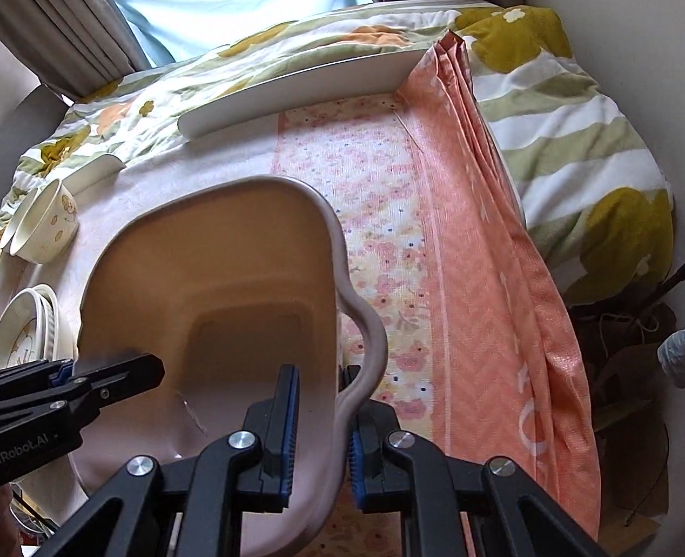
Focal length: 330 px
- What depth would a depth sensor at the camera report for the surface at x=444, y=20? No need to be exact.
- about 65 centimeters
- What depth would a depth sensor at the camera report for the surface at x=216, y=130? No need to be exact.
- about 29 centimeters
- What depth would a depth sensor at the camera report for the surface at x=148, y=289? No need to be exact.
- about 16 centimeters
- What depth would a depth sensor at the camera report for the surface at x=233, y=40? No need to be exact.
- about 115 centimeters
- What depth would a depth sensor at the camera report for the surface at x=140, y=41? No need to be exact.
- about 109 centimeters
- What depth would a depth sensor at the camera report for the surface at x=440, y=326? No need to be exact.
- about 15 centimeters
- Any idea how far the surface at x=140, y=41 is from the surface at x=148, y=289? No need to be exact.
- about 173 centimeters
